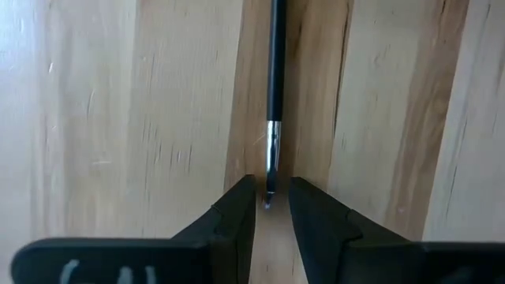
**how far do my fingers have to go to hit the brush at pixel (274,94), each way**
0.002 m left, 0.040 m up, 0.003 m forward

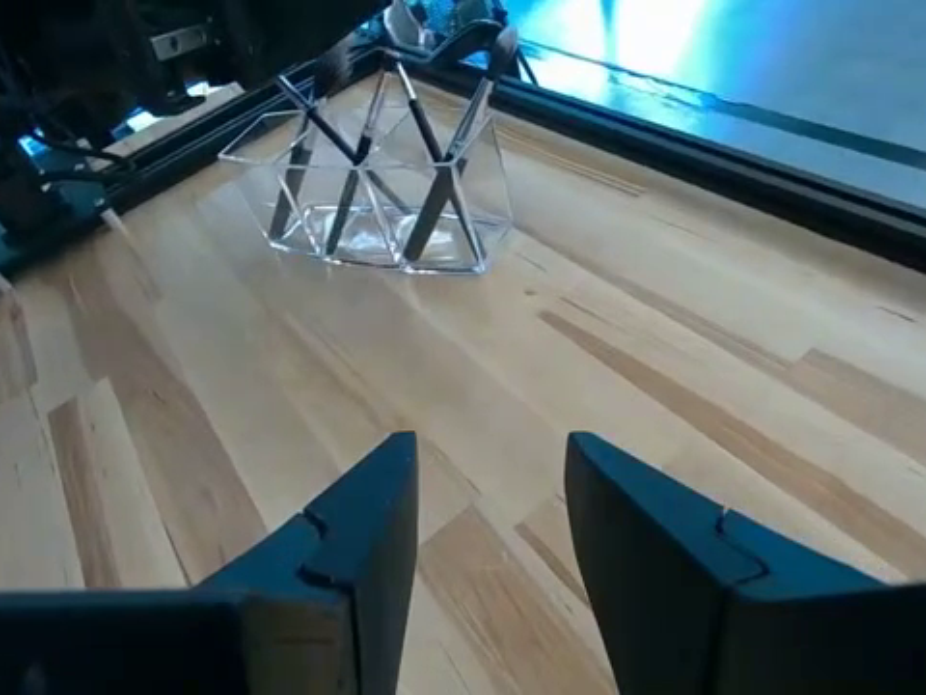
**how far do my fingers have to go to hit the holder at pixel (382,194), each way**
0.051 m left, 0.004 m up, 0.331 m forward

